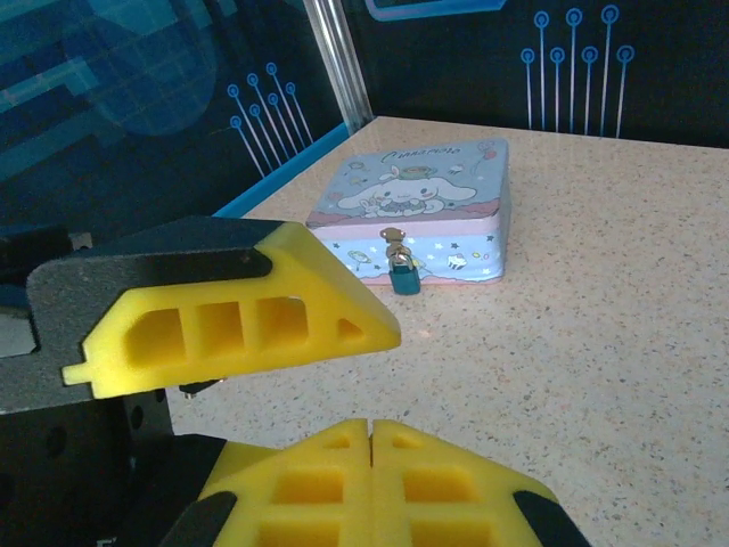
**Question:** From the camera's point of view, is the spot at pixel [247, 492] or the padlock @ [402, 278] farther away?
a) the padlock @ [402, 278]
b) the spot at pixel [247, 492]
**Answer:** a) the padlock @ [402, 278]

